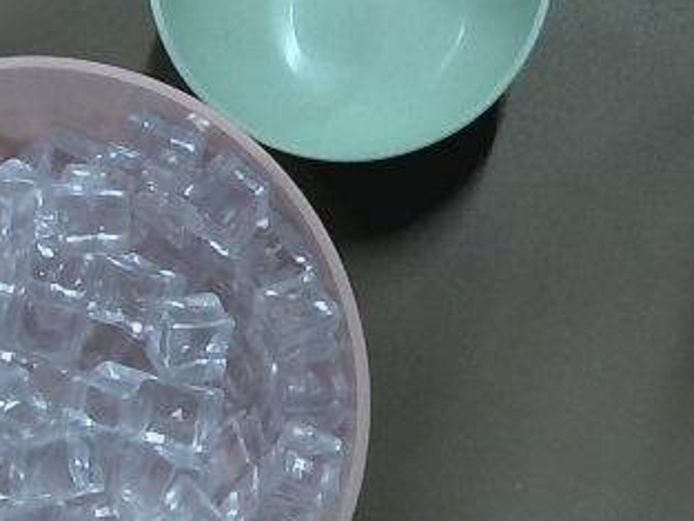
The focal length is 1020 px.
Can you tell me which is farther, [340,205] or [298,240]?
[340,205]

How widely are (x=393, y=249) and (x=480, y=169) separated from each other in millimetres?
45

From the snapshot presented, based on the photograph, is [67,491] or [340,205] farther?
[340,205]

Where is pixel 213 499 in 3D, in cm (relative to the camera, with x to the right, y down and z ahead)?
(-4.2, 7.7, 33.4)

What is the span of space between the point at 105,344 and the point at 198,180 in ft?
0.237

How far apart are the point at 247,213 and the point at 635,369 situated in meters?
0.159

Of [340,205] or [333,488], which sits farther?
[340,205]

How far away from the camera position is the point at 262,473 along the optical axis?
0.331 m

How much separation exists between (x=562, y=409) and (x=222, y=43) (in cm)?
18.2

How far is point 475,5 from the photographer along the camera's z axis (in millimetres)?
370

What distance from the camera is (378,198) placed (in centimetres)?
38.8

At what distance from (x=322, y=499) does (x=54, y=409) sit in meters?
0.098

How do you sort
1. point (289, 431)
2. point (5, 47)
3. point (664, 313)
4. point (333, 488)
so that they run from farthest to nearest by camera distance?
point (5, 47)
point (664, 313)
point (289, 431)
point (333, 488)

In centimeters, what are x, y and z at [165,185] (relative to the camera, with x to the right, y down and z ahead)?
(-5.6, -2.4, 32.3)

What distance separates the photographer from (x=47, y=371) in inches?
13.62

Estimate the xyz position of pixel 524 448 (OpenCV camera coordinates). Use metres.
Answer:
(0.065, 0.069, 0.374)

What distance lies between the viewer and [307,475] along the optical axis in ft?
1.027

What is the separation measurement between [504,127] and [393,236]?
0.194 ft

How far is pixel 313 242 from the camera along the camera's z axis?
29.5 cm

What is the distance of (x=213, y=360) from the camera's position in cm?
34.4

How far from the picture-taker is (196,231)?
32.7cm

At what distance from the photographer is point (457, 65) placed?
1.209 feet

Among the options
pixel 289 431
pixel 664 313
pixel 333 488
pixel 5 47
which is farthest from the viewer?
pixel 5 47
